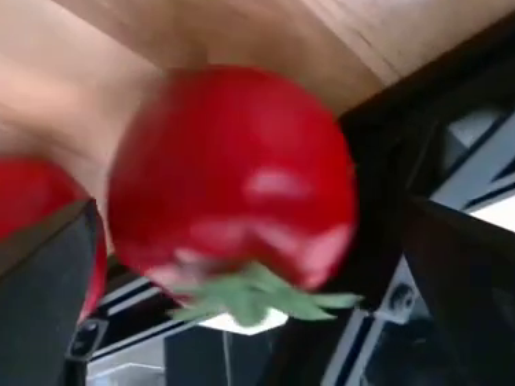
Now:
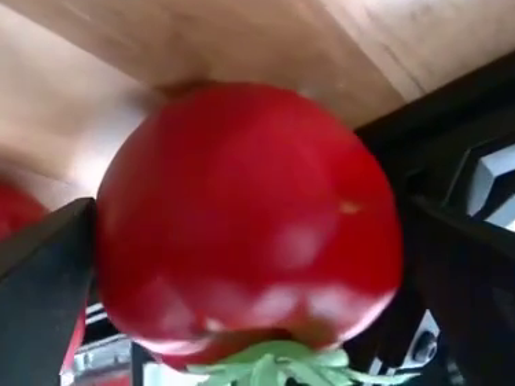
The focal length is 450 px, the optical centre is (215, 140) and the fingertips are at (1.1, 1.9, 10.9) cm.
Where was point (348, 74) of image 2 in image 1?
[327, 58]
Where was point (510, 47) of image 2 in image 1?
[469, 31]
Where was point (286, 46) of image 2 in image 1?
[268, 28]
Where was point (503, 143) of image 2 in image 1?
[465, 110]
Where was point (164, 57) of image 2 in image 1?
[168, 39]
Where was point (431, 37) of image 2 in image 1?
[395, 23]
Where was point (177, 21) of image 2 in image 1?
[178, 8]
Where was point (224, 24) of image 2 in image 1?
[215, 10]
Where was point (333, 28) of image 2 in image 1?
[308, 14]
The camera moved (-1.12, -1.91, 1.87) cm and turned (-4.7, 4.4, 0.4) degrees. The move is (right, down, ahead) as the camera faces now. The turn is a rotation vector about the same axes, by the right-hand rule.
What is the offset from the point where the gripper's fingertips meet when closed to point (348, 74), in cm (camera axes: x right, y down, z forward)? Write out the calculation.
In image 1: (327, 58)
Lens distortion: small
Corrected for the turn = (327, 58) rotated by (4.7, -4.4, -0.4) degrees = (292, 20)
Disparity in x = 292 − 348 = -56 px
Pixels from centre = 292 − 215 = 77 px
Depth = (focal length × move right − pixels from centre × move ahead) / disparity = (450 × (-1.12) − 77 × 1.87) / (-56) = (-504 − 143.99) / (-56) = -647.99 / (-56) = 11.6 cm
Right of the camera = (x − centre x) × depth / focal length = (348 − 215) × 11.6 / 450 = 3.4 cm
Down from the camera = (y − centre y) × depth / focal length = (74 − 140) × 11.6 / 450 = -1.7 cm
Offset = (right, down, depth) − fingertips = (3.4, -1.7, 11.6) − (1.1, 1.9, 10.9) = (2.3, -3.6, 0.7) cm
Between the fingers? no
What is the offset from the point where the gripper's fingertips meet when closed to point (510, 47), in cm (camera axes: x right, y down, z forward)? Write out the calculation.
In image 1: (469, 31)
Lens distortion: small
Corrected for the turn = (469, 31) rotated by (4.7, -4.4, -0.4) degrees = (430, -5)
Disparity in x = 430 − 510 = -80 px
Pixels from centre = 430 − 215 = 215 px
Depth = (focal length × move right − pixels from centre × move ahead) / disparity = (450 × (-1.12) − 215 × 1.87) / (-80) = (-504 − 402.05) / (-80) = -906.05 / (-80) = 11.3 cm
Right of the camera = (x − centre x) × depth / focal length = (510 − 215) × 11.3 / 450 = 7.4 cm
Down from the camera = (y − centre y) × depth / focal length = (47 − 140) × 11.3 / 450 = -2.3 cm
Offset = (right, down, depth) − fingertips = (7.4, -2.3, 11.3) − (1.1, 1.9, 10.9) = (6.3, -4.2, 0.4) cm
Between the fingers? no
